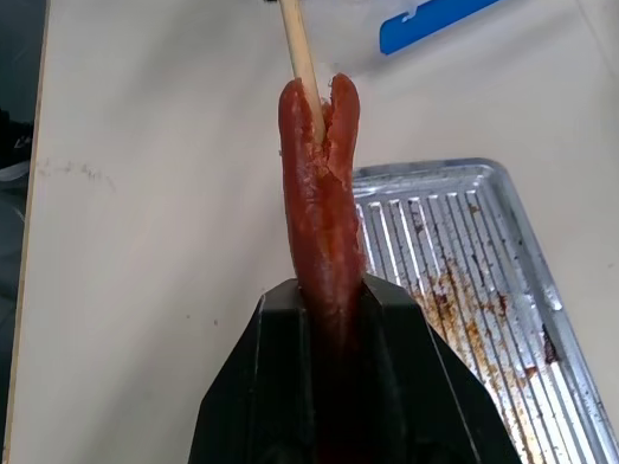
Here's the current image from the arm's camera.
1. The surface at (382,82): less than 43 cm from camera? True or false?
True
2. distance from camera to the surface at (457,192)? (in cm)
28.5
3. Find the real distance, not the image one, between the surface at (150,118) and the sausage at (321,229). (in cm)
25.0
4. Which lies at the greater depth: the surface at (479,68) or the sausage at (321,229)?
surface at (479,68)
